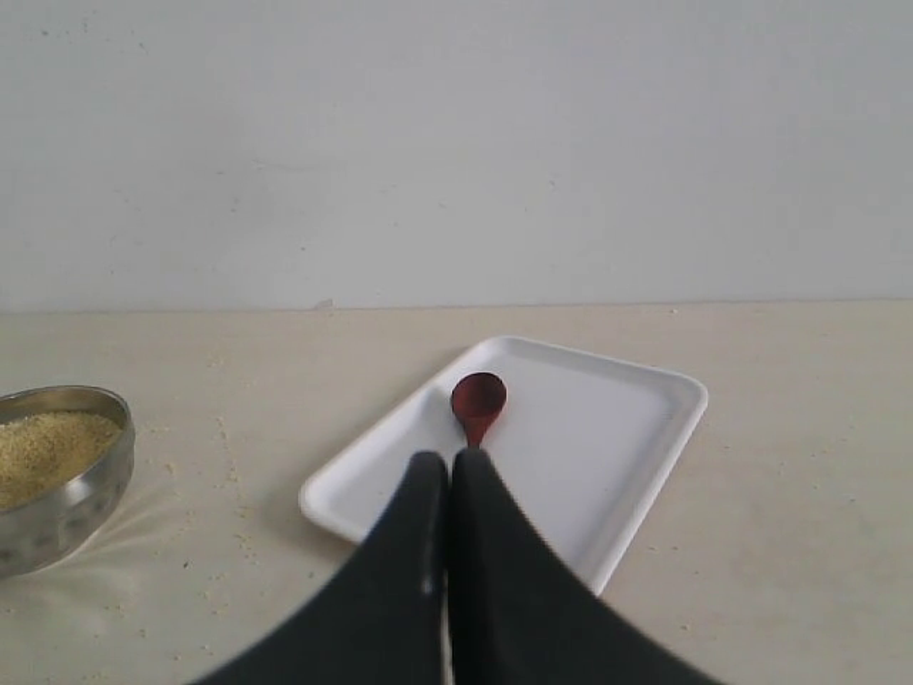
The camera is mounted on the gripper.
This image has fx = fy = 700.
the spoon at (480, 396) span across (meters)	0.039
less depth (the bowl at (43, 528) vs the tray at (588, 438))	bowl
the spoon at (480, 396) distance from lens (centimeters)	52.7
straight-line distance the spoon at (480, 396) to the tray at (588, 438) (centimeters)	8.6
